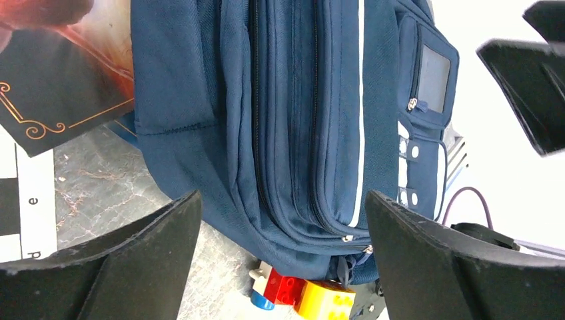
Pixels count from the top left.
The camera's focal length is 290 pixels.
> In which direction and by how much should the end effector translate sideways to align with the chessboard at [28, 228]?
Probably 0.17 m left.
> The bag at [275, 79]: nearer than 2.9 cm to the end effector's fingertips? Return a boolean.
false
